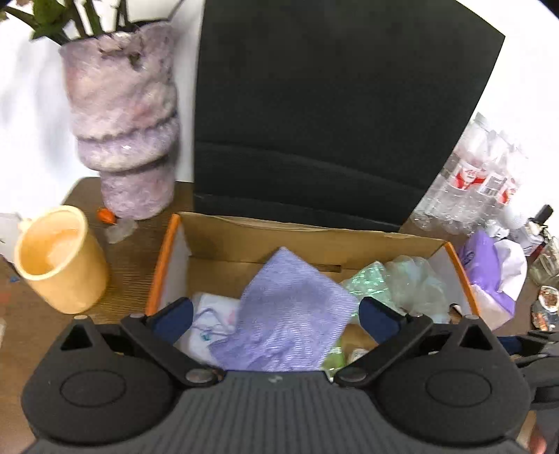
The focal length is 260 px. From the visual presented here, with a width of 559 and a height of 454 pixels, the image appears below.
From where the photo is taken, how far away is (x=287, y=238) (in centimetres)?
26.5

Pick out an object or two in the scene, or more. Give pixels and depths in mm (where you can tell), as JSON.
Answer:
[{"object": "orange-rimmed cardboard box", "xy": [167, 244], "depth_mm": 209}, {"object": "yellow cup", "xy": [59, 258]}, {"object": "black paper bag", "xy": [332, 115], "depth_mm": 201}, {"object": "purple cloth", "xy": [289, 318], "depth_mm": 205}, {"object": "purple vase", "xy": [122, 122], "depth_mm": 193}]

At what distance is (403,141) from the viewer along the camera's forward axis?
0.213m

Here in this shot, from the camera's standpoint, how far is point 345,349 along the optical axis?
243mm

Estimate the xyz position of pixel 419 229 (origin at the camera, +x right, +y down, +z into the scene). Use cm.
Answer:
(24.4, -1.1, 40.2)

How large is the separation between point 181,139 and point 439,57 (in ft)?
1.032

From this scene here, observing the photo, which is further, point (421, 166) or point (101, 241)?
point (101, 241)

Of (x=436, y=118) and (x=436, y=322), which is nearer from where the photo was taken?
(x=436, y=118)

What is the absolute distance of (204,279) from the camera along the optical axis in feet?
0.888

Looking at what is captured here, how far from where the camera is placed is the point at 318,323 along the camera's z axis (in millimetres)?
215

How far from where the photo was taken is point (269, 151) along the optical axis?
0.755 feet

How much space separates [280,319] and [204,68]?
208 mm

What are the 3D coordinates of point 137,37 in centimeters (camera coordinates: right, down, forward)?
(-11.3, -16.2, 14.3)

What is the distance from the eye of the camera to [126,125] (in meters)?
0.198

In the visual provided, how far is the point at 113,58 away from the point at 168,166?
0.166 m

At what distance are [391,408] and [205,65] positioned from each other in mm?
226

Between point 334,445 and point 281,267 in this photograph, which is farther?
point 281,267

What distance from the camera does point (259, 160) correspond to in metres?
0.239
